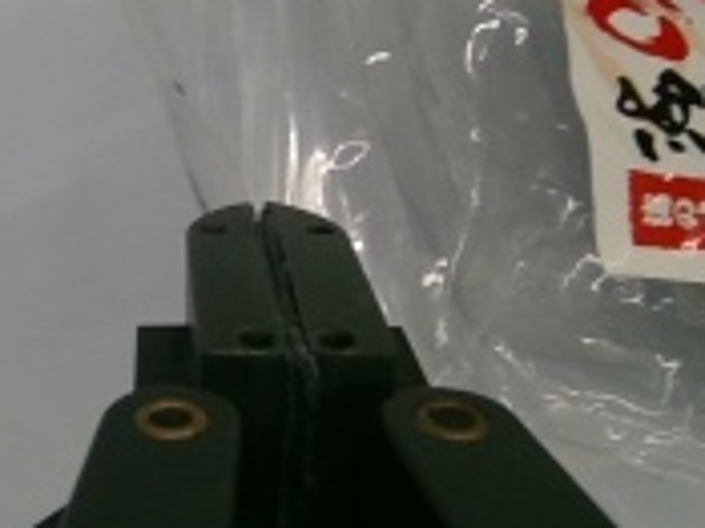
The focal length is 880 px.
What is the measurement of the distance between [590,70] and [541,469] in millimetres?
142

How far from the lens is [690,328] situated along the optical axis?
7.38 inches

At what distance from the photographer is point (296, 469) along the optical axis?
3.27 inches

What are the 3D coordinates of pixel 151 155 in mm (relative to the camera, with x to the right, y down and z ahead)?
(-41, -22, 172)

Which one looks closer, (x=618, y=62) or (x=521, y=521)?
(x=521, y=521)

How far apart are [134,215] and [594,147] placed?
9.2 centimetres

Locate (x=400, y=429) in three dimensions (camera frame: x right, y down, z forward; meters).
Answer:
(0.003, 0.014, 0.075)

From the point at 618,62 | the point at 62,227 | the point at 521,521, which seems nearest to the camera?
the point at 521,521

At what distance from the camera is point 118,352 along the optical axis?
151mm

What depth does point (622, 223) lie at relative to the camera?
0.181m

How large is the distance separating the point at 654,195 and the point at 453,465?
129 mm

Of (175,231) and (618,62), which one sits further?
(618,62)

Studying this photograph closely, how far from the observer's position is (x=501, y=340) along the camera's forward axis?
0.181 meters

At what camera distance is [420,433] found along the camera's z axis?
74mm

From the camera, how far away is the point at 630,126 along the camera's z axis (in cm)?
19.2

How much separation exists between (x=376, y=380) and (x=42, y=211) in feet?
0.325

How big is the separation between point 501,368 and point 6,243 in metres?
0.098

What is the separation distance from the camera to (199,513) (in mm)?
61

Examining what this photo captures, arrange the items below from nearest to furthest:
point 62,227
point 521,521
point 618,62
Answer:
1. point 521,521
2. point 62,227
3. point 618,62

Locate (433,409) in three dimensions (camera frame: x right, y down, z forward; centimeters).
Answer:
(0.6, 1.2, 7.8)

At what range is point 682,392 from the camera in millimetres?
188

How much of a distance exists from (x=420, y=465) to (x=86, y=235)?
0.107 metres

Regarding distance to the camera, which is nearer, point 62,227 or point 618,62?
point 62,227
